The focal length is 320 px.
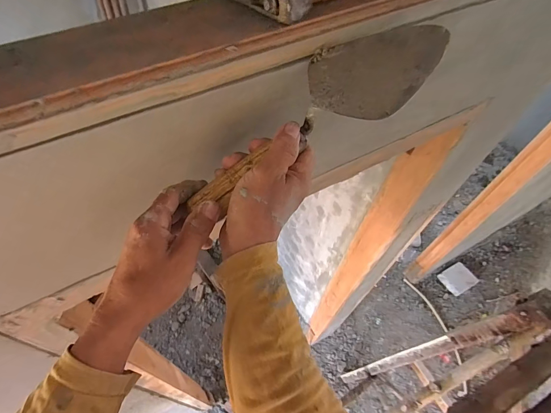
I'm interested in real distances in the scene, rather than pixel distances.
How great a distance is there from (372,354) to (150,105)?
99.80 inches

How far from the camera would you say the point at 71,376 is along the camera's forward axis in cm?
20.8

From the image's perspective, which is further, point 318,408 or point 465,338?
point 465,338

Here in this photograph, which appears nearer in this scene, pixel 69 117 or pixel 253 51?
pixel 69 117

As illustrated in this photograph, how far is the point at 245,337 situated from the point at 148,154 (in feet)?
0.59

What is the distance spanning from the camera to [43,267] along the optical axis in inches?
12.58

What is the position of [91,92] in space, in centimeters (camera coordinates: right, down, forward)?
(-13.3, -8.2, 21.8)

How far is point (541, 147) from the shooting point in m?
1.48

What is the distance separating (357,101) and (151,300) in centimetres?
23.4

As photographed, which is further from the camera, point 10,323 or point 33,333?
point 33,333

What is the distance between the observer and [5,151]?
208mm

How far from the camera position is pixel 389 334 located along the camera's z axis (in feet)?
7.95

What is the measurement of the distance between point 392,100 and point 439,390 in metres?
0.95

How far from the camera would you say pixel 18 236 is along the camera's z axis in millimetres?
279

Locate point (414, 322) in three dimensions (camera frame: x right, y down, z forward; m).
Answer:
(1.021, 0.863, 2.465)

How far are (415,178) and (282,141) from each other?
0.65m

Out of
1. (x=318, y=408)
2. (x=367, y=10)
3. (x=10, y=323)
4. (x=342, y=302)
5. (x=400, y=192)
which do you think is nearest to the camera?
(x=318, y=408)

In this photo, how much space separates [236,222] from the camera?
0.26 metres

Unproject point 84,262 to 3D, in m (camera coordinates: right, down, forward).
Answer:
(-0.219, 0.065, 0.346)

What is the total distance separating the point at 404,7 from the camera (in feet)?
1.06

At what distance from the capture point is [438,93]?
485 mm

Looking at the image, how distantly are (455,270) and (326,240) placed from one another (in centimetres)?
159.2

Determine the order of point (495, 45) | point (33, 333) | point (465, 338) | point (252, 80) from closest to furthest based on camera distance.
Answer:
point (252, 80)
point (33, 333)
point (495, 45)
point (465, 338)
